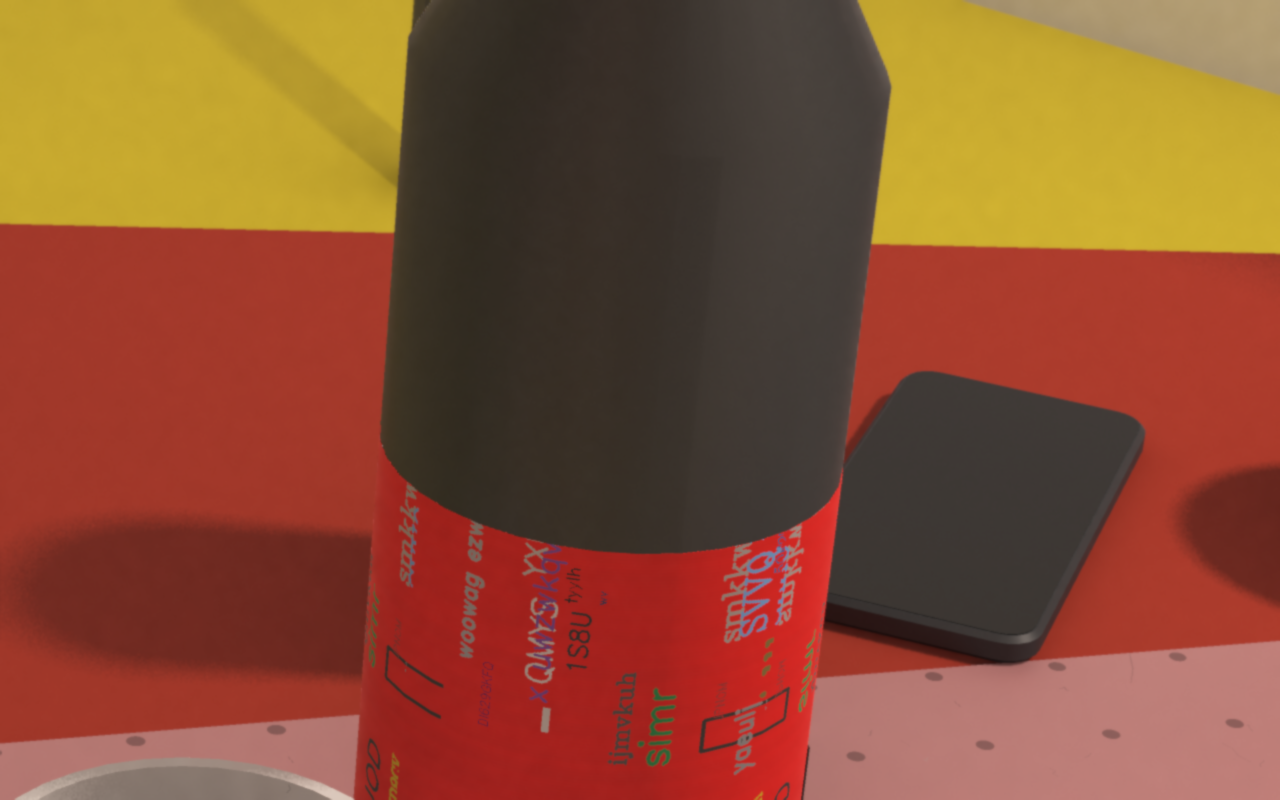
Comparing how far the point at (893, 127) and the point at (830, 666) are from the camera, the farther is the point at (893, 127).
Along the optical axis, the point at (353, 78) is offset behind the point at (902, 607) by 2.898 metres.
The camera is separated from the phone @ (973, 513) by 1.061 metres.
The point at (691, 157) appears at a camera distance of 0.673 metres.
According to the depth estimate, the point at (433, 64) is 0.692 metres from the camera.
